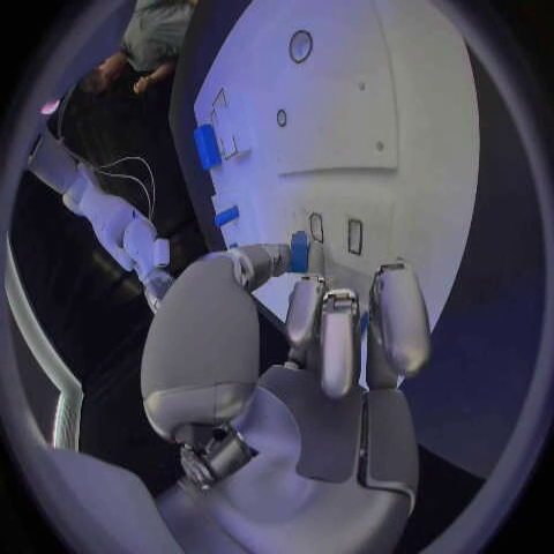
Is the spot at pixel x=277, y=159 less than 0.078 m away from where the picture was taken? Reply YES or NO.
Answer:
NO.
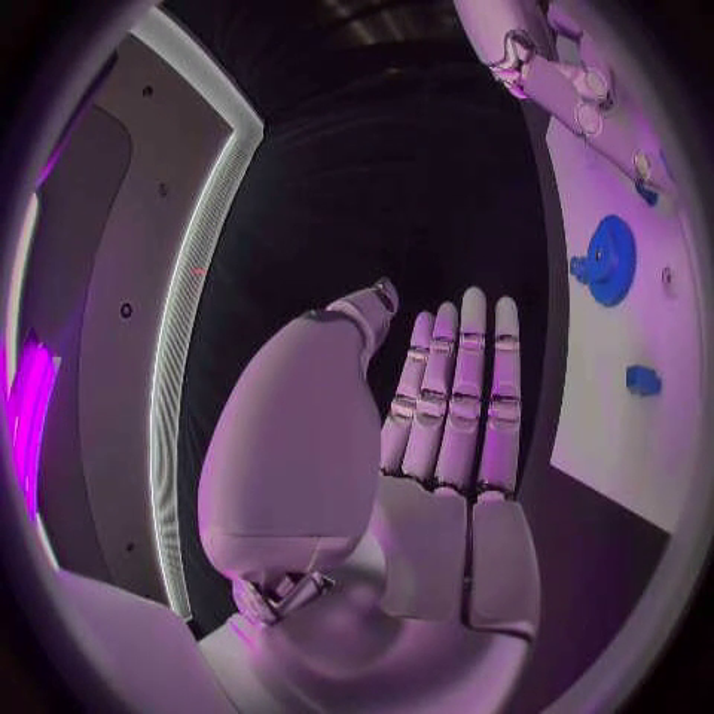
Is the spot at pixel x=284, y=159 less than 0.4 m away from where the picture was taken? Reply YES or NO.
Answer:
NO.
